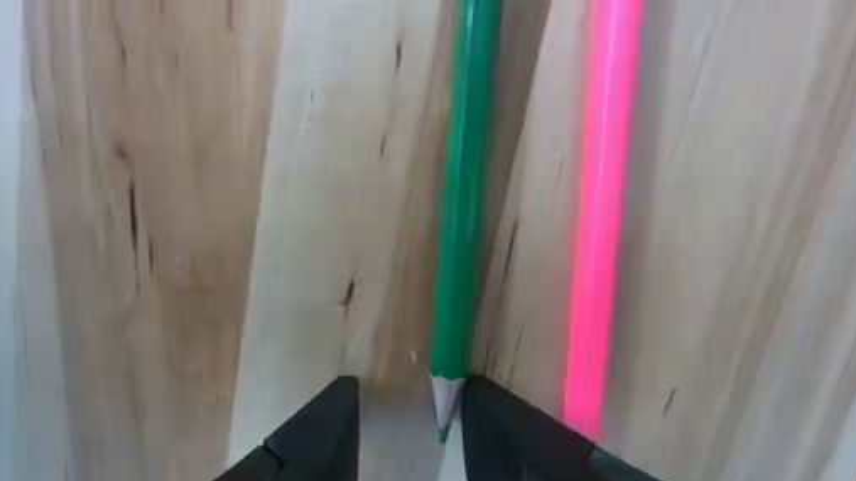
Query: If you stood behind the lens, would the green pencil near (468, 154) be on your right compared to the bright pink pencil near (613, 91)?
Result: No.
Query: Packing a shelf left to right in the order shown in the photo, does the green pencil near (468, 154) go in after or before the bright pink pencil near (613, 91)?
Result: Before.
